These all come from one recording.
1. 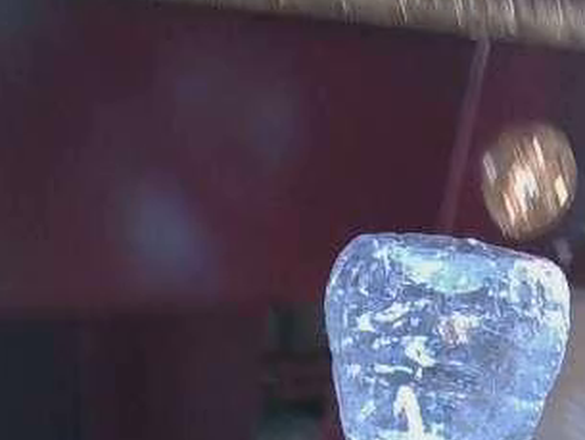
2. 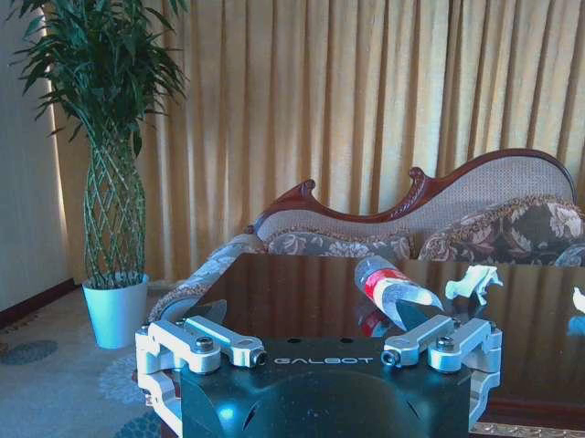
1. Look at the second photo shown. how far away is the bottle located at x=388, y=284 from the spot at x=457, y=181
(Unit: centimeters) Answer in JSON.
{"answer_cm": 160.0}
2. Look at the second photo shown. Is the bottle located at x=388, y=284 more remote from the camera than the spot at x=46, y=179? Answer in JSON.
{"answer": false}
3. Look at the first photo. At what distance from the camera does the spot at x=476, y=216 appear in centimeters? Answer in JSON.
{"answer_cm": 29.6}
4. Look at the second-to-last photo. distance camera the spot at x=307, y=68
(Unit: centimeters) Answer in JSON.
{"answer_cm": 25.6}
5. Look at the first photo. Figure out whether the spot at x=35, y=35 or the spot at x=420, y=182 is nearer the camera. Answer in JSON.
{"answer": "spot at x=35, y=35"}
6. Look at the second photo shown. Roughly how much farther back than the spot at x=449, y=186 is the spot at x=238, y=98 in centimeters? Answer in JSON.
{"answer_cm": 52.4}
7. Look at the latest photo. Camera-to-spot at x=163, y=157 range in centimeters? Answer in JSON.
{"answer_cm": 249.2}
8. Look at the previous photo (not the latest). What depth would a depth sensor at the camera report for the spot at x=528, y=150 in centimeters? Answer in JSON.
{"answer_cm": 29.3}
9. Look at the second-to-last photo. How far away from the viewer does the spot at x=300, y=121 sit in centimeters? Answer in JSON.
{"answer_cm": 26.2}
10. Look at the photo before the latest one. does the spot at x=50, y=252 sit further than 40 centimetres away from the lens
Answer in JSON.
{"answer": false}
